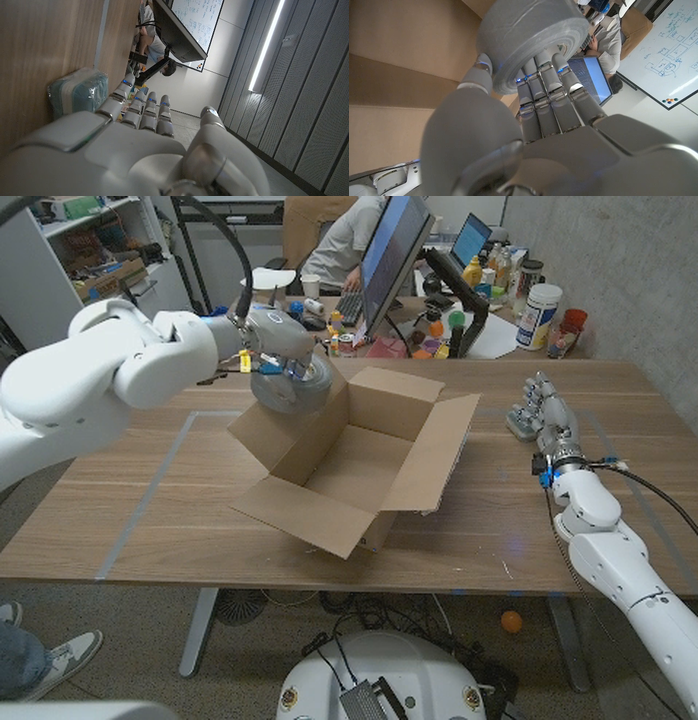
<question>Need the closer of pixel (397, 50) and pixel (471, 41) to the camera.</question>
<answer>pixel (397, 50)</answer>
<question>dist pixel (472, 34) to pixel (402, 29)? (in centimeters) Round it.</question>
<answer>14 centimetres</answer>
<question>Which has the lower depth value, pixel (631, 73) or pixel (402, 29)?</question>
<answer>pixel (402, 29)</answer>
